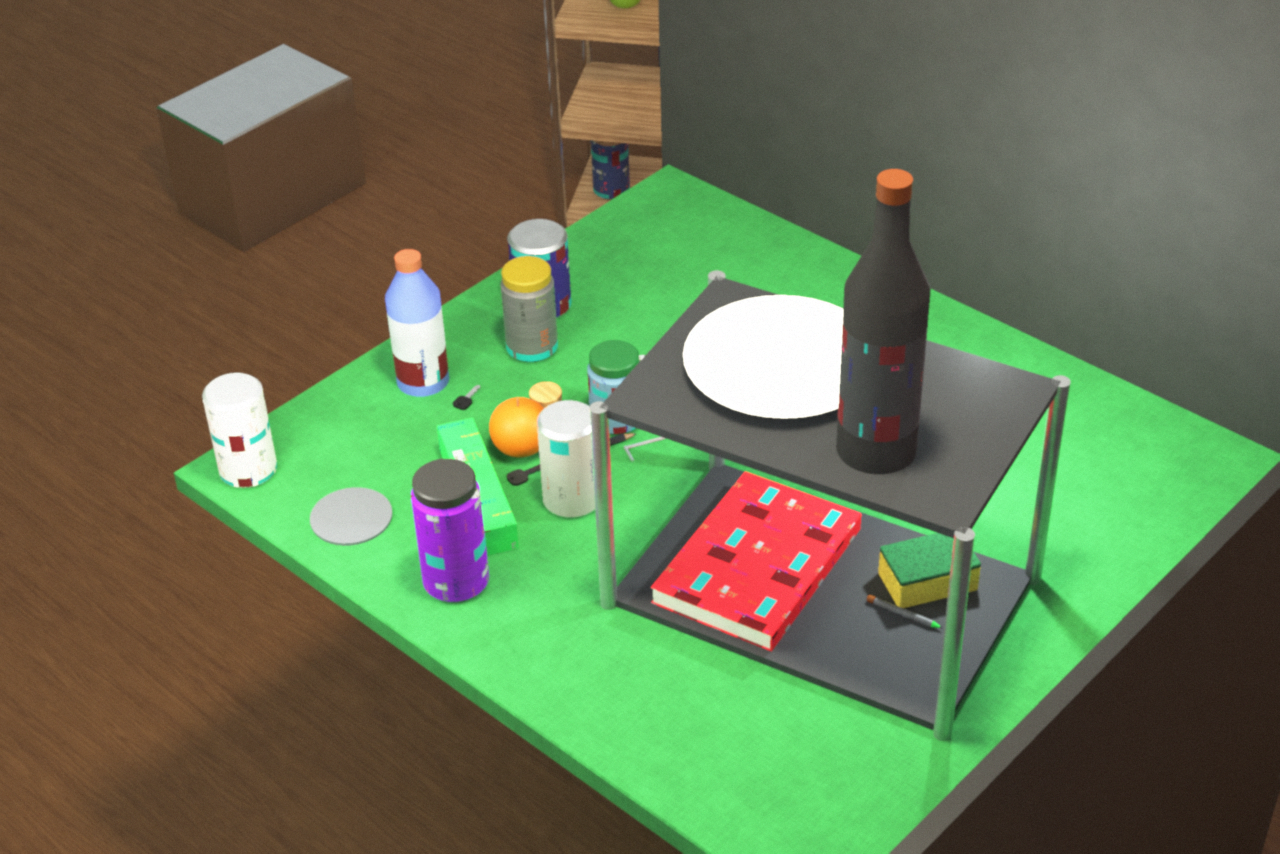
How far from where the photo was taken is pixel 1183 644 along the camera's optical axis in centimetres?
192.3

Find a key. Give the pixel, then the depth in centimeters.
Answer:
(521,475), 223.8 centimeters

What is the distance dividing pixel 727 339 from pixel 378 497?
0.485 m

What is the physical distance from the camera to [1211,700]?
2.094 metres

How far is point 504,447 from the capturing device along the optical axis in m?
2.238

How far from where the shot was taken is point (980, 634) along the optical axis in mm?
2022

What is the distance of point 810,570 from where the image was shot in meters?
2.067

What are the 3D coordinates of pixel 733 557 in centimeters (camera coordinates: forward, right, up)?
(208.5, 9.9, -13.9)

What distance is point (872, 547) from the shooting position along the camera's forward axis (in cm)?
212.4

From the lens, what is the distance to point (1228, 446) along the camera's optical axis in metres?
2.250

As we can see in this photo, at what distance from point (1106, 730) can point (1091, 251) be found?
0.656 m

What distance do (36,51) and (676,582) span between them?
3269mm

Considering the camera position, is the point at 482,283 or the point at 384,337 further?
the point at 384,337

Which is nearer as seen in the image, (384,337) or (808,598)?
(808,598)

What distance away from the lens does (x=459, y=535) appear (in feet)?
6.644

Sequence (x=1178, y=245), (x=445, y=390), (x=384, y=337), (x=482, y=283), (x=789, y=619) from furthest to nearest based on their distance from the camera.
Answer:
(x=384, y=337)
(x=482, y=283)
(x=445, y=390)
(x=1178, y=245)
(x=789, y=619)

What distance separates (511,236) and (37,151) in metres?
2.355

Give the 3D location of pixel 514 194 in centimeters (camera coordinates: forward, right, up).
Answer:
(422.4, -27.0, 50.1)
